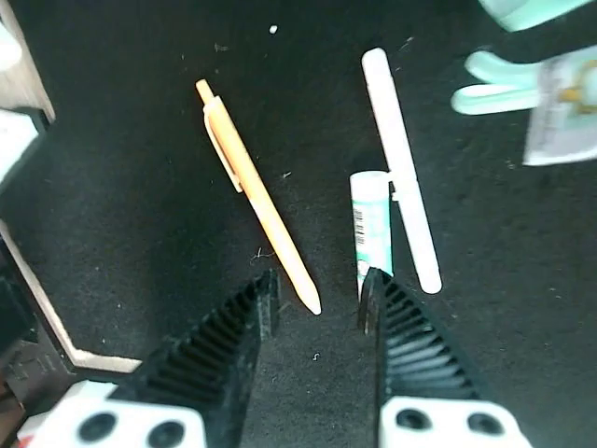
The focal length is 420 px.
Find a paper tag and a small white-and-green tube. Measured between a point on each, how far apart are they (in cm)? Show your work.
Paper tag: at (562, 111), depth ≈ 24.6 cm
Small white-and-green tube: at (372, 238), depth ≈ 23.7 cm
Difference in the image plane ≈ 13.4 cm
Depth difference = 24.6 − 23.7 = 0.9 cm
Straight-line distance = √(difference in the image plane² + depth difference²) = √(13.4² + 0.9²) = 13.4 cm
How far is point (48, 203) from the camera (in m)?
0.230
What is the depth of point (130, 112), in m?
0.223
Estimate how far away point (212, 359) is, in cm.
9.7
